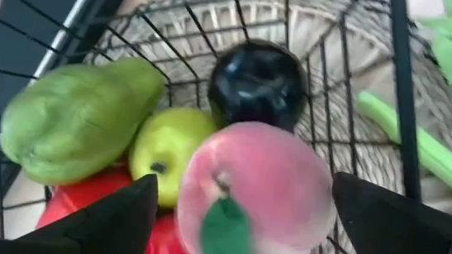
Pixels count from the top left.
In image coordinates where y increases downward, which object has the bigger y value: the knobbly green fruit seen at column 78, row 112 or the green apple seen at column 164, row 153?
=> The green apple
Using pixel coordinates with the origin at the top-left corner, does the green apple seen at column 164, row 153 have a larger x value than the dark round fruit seen at column 255, row 82?
=> No
Suppose the dark round fruit seen at column 255, row 82 is dragged straight away from the green apple seen at column 164, row 153. Which way does it move in the camera's view, left or right?
=> Right
